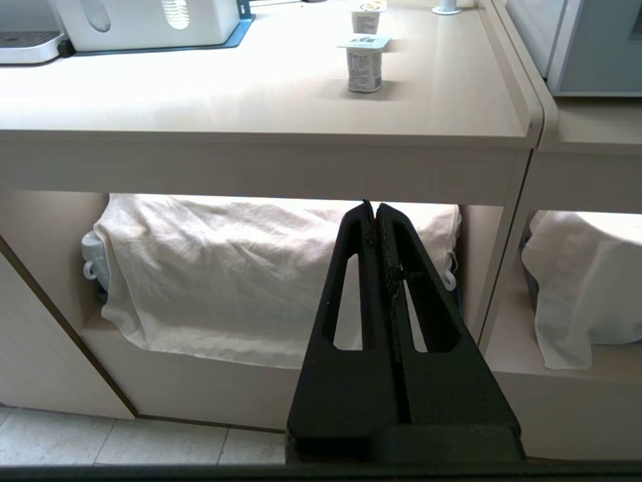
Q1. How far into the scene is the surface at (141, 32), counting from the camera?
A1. roughly 766 millimetres

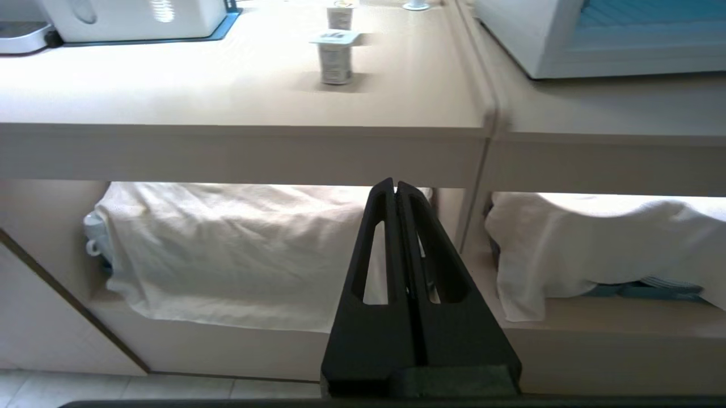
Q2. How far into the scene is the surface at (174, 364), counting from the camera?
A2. roughly 1058 millimetres

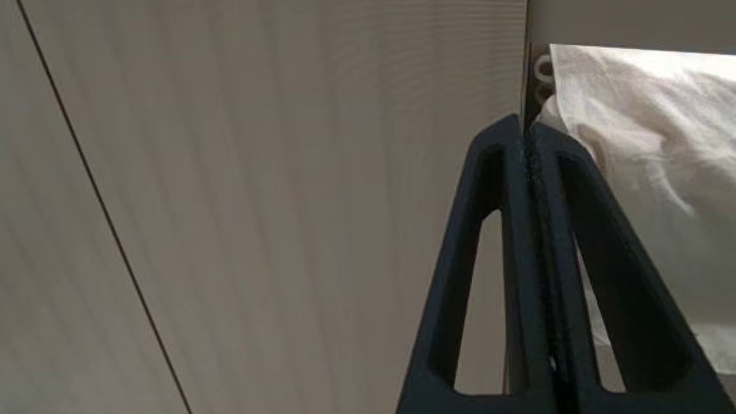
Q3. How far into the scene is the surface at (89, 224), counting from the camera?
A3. roughly 879 millimetres

